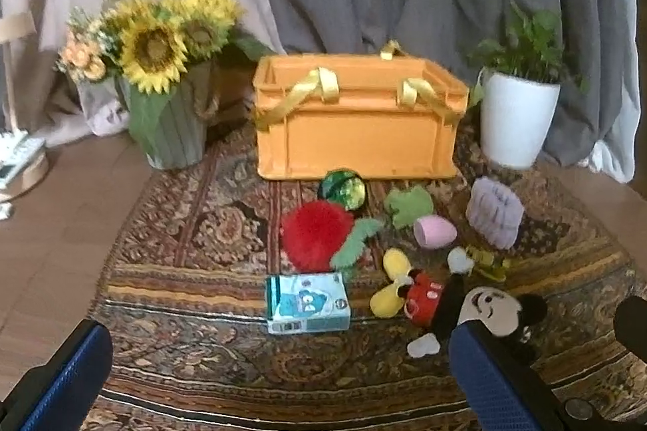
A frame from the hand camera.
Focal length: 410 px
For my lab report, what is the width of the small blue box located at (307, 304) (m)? 0.071
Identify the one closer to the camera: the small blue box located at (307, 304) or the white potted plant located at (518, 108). small blue box
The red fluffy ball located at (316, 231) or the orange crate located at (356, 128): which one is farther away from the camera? orange crate
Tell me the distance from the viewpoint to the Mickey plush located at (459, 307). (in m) 0.318
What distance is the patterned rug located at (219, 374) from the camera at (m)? 0.318
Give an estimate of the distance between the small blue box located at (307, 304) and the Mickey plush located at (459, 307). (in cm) 13.2
